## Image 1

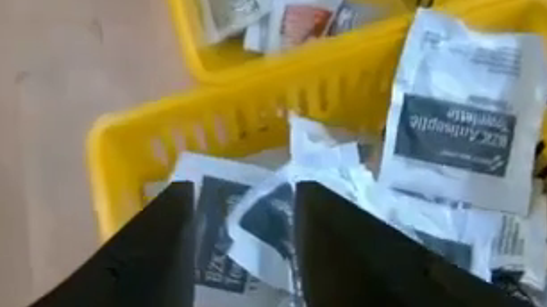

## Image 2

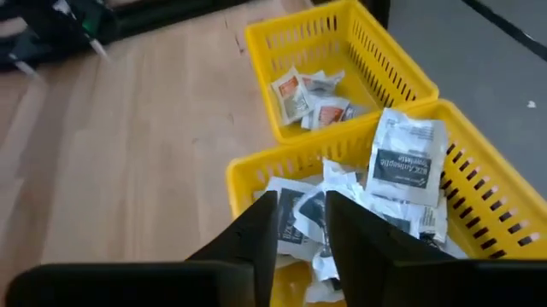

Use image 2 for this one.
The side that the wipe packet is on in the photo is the right.
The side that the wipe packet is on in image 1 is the right.
